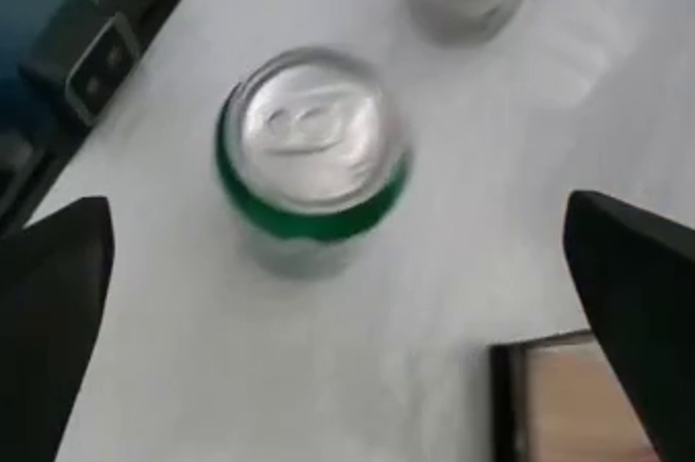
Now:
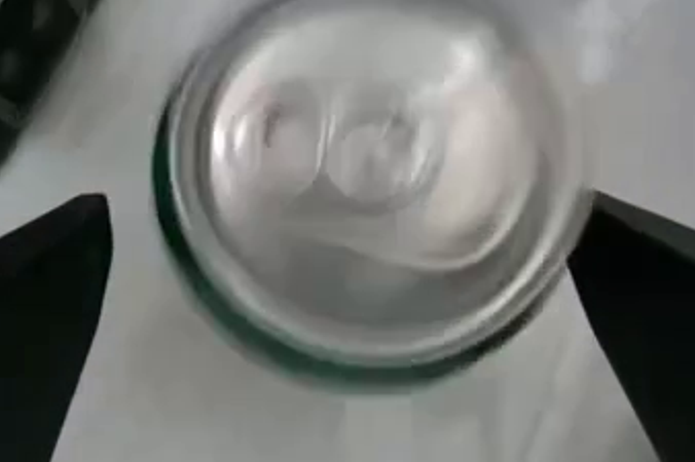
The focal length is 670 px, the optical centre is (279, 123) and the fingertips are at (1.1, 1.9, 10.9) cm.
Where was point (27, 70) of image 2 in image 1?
[102, 91]
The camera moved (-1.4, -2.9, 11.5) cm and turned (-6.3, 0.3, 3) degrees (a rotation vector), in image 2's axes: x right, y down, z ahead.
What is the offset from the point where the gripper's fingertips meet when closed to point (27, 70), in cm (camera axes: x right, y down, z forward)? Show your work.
Same point in image 1: (102, 91)
Lens distortion: small
Without the rotation = (102, 91) rotated by (6.3, -0.3, -3) degrees = (93, 26)
Shift in x = 93 - 27 = 66 px
Pixels from centre = 93 - 279 = -186 px
Depth = (focal length * move right - pixels from centre * move ahead) / shift = (670 * (-1.4) - (-186) * 11.5) / 66 = (-938 - (-2139)) / 66 = 1201 / 66 = 18.2 cm
Right of the camera = (x - centre x) * depth / focal length = (27 - 279) * 18.2 / 670 = -6.8 cm
Down from the camera = (y - centre y) * depth / focal length = (70 - 123) * 18.2 / 670 = -1.4 cm
From the fingertips = (right, down, depth) - fingertips = (-6.8, -1.4, 18.2) - (1.1, 1.9, 10.9) = (-7.9, -3.3, 7.3) cm
Between the fingers? no
